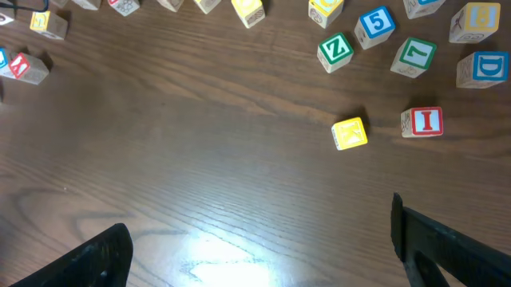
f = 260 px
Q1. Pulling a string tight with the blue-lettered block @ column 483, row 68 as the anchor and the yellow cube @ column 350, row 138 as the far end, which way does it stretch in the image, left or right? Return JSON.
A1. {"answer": "left"}

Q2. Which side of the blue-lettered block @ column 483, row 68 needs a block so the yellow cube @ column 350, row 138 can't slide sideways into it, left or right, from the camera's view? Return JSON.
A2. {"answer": "left"}

